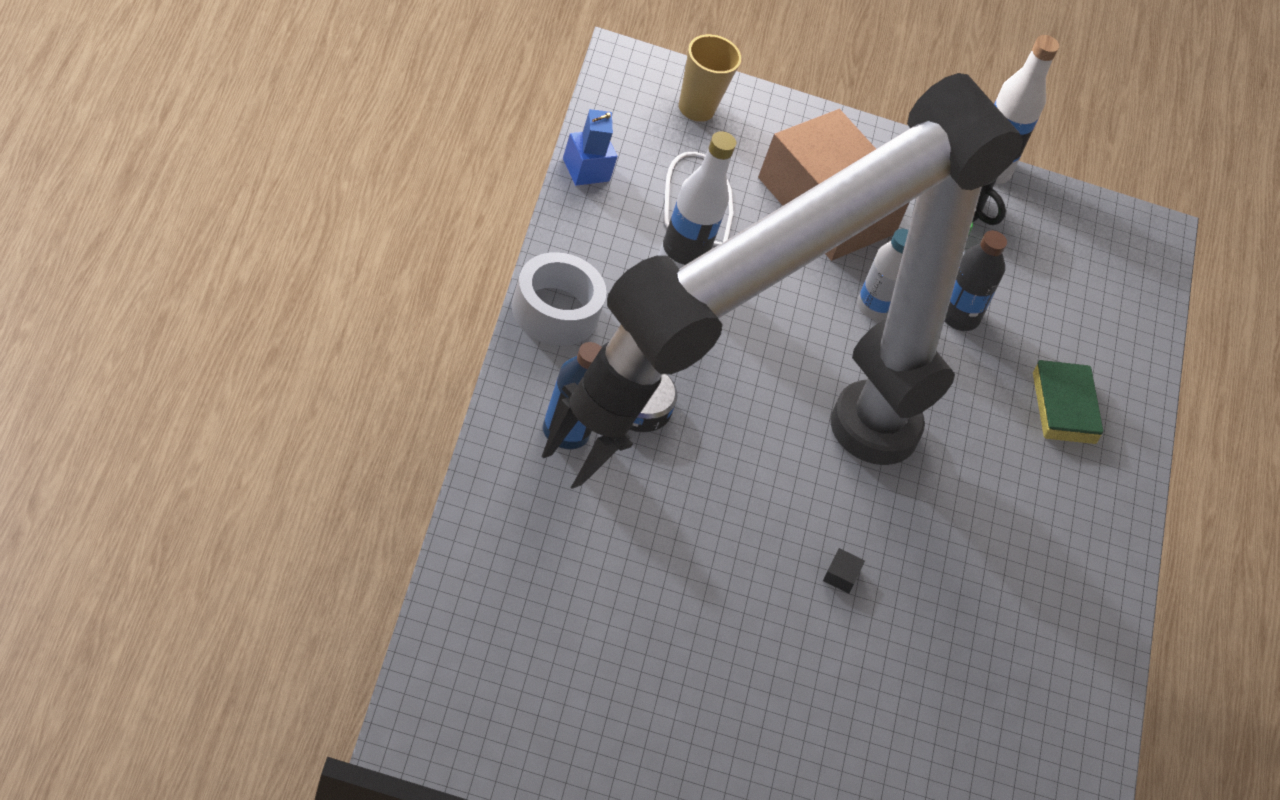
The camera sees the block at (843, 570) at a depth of 3.3 m.
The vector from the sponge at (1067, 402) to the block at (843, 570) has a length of 0.4 m.
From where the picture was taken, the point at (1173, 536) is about 4.4 m away.
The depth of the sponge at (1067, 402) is 3.6 m.
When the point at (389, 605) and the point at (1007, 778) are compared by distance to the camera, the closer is the point at (1007, 778).
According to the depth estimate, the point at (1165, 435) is 3.6 m from the camera.
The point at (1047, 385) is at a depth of 3.6 m.
